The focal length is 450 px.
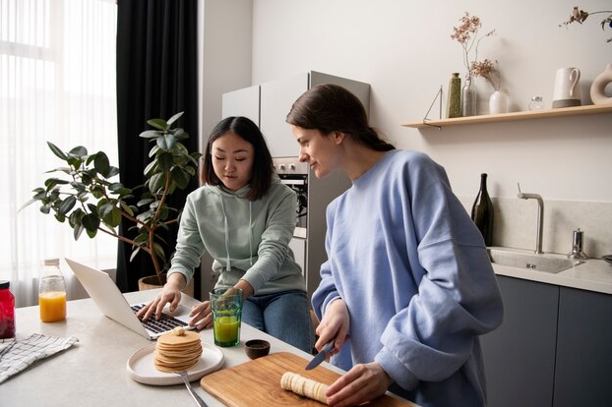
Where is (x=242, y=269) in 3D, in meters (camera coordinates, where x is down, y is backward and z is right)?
(0.27, -1.85, -0.26)

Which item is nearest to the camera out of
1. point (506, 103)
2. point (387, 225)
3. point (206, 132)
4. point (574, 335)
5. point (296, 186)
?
point (387, 225)

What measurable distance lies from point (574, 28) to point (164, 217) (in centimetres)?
273

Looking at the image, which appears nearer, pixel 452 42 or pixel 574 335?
pixel 574 335

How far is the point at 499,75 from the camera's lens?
2.54 m

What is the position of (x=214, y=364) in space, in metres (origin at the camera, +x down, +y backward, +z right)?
(0.37, -1.03, -0.21)

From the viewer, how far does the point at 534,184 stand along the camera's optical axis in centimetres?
244

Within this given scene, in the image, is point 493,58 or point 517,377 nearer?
point 517,377

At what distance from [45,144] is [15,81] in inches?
18.0

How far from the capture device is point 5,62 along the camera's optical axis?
9.99 ft

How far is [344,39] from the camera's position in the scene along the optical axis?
3446 mm

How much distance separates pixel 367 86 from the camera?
322 cm

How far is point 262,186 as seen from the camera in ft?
6.13

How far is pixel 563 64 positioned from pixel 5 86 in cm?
344

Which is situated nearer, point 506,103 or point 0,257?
point 506,103

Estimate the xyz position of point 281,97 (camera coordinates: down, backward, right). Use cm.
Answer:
(-74, -316, -17)

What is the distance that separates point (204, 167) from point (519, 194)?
1620 millimetres

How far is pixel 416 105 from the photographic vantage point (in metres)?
2.94

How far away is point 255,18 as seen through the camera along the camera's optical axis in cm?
430

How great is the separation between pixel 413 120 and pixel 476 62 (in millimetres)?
531

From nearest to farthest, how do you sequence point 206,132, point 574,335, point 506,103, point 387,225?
1. point 387,225
2. point 574,335
3. point 506,103
4. point 206,132

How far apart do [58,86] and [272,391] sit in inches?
126

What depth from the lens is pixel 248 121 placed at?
185 cm
